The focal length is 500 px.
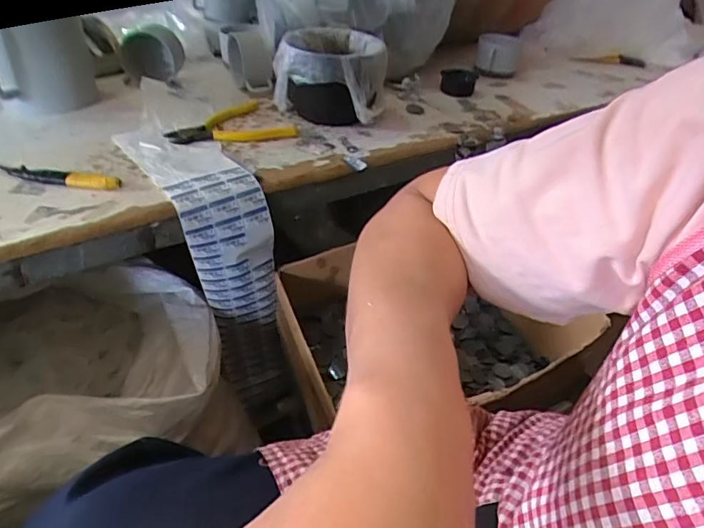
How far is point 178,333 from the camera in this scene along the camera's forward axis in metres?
0.659

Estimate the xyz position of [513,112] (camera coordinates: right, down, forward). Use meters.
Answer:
(0.286, -0.268, 0.888)

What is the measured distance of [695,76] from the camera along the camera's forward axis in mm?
227

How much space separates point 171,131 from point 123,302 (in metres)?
0.269

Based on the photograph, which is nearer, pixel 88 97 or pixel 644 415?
pixel 644 415

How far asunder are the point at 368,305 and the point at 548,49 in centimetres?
110.9

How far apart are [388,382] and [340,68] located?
0.594m

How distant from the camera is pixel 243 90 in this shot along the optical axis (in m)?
0.856

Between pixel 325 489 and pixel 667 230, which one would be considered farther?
pixel 667 230

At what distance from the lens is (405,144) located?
744mm

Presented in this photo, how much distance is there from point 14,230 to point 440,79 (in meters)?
0.727

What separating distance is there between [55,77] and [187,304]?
38.9 cm

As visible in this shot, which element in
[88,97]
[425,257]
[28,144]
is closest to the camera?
[425,257]

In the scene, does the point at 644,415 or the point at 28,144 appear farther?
the point at 28,144

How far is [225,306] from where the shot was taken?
72.3cm

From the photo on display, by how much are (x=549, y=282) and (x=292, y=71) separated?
1.851 ft

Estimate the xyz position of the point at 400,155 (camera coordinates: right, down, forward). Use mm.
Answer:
(70, -156, 724)

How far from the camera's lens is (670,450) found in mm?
193

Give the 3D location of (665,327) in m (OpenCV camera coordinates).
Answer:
(0.135, 0.028, 0.217)

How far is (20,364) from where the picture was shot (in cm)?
71.2

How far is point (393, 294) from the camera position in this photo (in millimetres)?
267

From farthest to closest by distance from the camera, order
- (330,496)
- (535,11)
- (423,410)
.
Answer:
(535,11) → (423,410) → (330,496)

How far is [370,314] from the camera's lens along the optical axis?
255 millimetres
